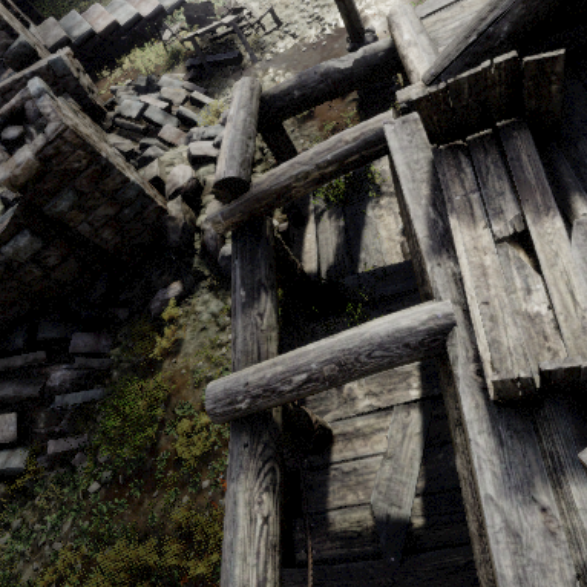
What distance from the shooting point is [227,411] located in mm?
4582

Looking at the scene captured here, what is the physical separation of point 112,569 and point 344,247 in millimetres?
5616

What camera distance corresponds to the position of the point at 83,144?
7.49m

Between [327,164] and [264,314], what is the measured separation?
1736 millimetres

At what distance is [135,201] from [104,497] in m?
4.76

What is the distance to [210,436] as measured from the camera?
7459 millimetres

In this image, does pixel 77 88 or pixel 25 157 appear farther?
pixel 77 88

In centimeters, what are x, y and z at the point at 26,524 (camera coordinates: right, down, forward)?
(-407, 349, 786)

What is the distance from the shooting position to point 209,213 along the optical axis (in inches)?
222

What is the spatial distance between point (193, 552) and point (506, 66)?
6659 mm

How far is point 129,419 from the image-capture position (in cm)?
771

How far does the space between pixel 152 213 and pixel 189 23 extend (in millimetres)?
9052

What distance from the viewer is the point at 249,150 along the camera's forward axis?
5.57 meters

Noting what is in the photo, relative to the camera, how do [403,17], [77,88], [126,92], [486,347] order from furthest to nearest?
[126,92] → [77,88] → [403,17] → [486,347]

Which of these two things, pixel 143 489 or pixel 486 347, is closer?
pixel 486 347

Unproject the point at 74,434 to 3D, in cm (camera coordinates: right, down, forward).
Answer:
(-365, 231, 845)

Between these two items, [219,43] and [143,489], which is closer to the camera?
[143,489]

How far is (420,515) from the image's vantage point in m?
5.81

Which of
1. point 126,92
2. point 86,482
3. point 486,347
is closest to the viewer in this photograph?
point 486,347

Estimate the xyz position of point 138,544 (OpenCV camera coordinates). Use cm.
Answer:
(-214, 343, 712)

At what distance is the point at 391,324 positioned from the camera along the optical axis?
3.76 metres

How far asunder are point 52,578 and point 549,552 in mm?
6998

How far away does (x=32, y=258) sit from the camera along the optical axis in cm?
862
